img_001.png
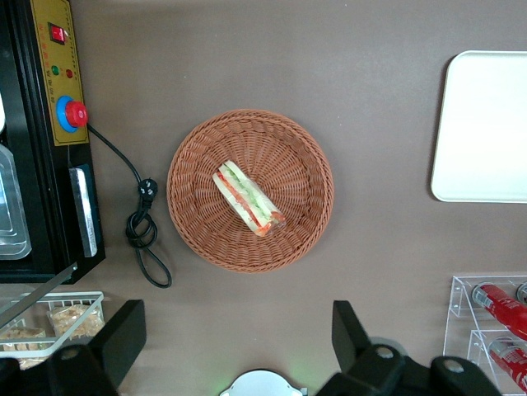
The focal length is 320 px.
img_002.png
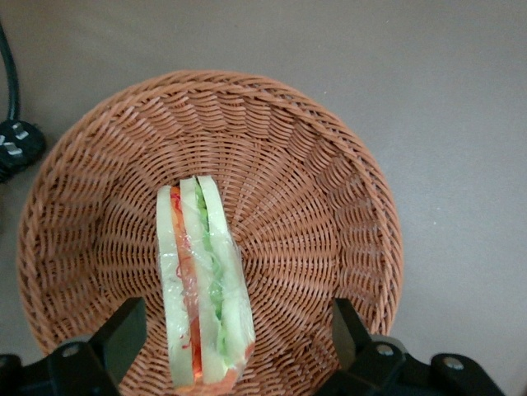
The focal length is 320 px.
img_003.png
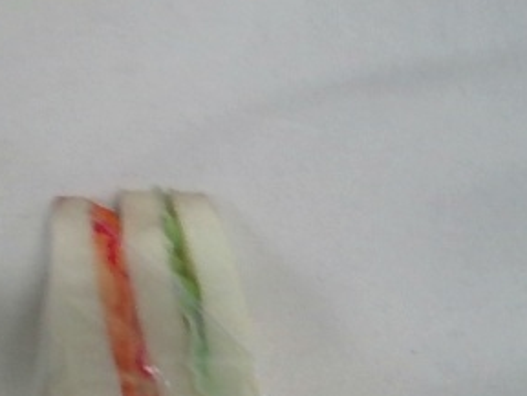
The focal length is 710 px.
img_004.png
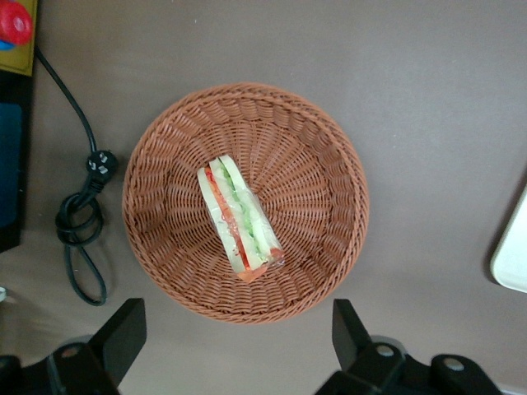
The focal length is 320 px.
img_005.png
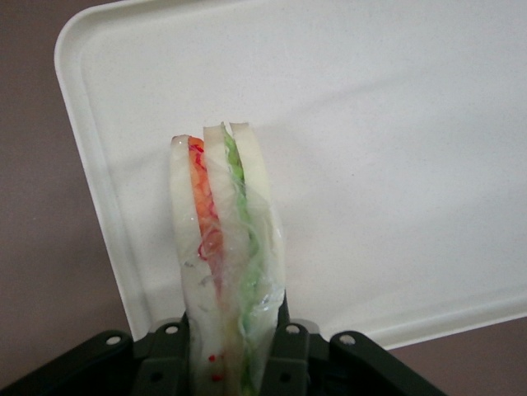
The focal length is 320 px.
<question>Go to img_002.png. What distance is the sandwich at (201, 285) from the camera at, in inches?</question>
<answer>Roughly 7.7 in</answer>
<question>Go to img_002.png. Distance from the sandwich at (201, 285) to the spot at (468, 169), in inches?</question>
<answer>Roughly 10.4 in</answer>
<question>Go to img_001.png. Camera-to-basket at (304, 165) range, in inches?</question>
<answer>Roughly 22.9 in</answer>
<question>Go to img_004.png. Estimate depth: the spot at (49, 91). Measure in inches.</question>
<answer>Roughly 16.1 in</answer>
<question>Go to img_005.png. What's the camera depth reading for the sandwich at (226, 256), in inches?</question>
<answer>Roughly 4.9 in</answer>
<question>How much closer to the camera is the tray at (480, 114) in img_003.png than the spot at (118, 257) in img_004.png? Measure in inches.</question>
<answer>8.7 in</answer>
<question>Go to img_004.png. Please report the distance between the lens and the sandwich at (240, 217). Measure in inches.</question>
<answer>Roughly 13.2 in</answer>
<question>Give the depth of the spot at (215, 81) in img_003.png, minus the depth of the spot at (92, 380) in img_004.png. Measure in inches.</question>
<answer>5.3 in</answer>
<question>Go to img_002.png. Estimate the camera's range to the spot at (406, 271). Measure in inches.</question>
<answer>Roughly 11.9 in</answer>
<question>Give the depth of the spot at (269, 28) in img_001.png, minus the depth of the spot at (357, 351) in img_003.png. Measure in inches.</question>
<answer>12.5 in</answer>
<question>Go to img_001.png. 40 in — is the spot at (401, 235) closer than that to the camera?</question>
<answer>Yes</answer>
